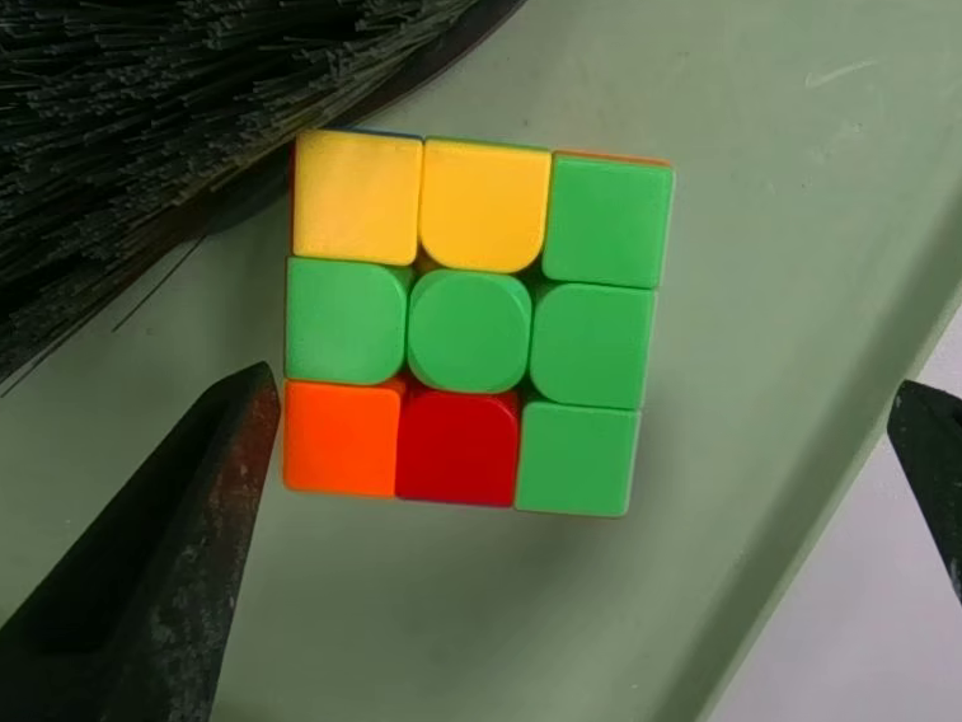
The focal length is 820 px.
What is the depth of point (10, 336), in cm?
11.1
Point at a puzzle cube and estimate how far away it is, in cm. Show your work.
Location: (474, 320)
Opposite edges: (286, 307), (649, 338)
Size in the image = √((649 - 286)² + (338 - 307)²) = 364 px
Real size ≈ 5.4 cm
Depth = focal length × real size / size in the image = 820 × 5.4 / 364 = 12.2 cm
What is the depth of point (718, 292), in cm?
17.8
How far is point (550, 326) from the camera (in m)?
0.124
